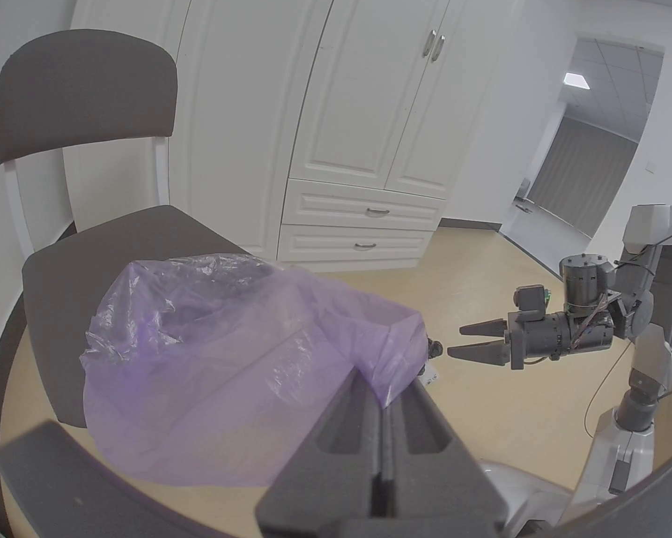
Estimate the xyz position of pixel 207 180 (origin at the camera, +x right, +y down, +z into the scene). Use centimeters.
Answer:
(-43.1, -27.6, 73.2)

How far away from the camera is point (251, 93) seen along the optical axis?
600 millimetres

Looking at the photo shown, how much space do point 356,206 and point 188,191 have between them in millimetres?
626

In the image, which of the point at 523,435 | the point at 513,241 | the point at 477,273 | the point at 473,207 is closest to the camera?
the point at 523,435

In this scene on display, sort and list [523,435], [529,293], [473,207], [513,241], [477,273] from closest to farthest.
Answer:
1. [529,293]
2. [523,435]
3. [477,273]
4. [473,207]
5. [513,241]

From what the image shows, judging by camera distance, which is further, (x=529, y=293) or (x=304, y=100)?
(x=304, y=100)

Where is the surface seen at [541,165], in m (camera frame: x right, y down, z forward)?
(5.073, -2.488, 4.335)

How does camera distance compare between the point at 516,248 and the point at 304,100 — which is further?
the point at 516,248

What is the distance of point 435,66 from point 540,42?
1.732 metres

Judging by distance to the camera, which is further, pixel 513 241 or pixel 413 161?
pixel 513 241

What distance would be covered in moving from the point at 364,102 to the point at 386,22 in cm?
28.7

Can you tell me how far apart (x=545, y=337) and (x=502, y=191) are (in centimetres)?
240.2

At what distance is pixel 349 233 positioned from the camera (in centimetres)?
105.4

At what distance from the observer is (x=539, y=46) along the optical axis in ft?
3.353

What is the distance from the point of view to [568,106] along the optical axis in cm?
323.5

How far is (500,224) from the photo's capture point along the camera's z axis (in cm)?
229.5

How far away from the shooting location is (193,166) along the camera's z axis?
2.257ft

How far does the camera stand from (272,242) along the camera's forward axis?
0.965 metres

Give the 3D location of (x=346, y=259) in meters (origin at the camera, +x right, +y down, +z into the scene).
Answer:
(0.050, -0.045, 1.153)

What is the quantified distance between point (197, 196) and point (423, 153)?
2.889 ft

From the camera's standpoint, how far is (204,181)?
730 mm

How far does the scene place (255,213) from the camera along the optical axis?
86.4 cm

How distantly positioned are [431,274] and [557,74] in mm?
2360
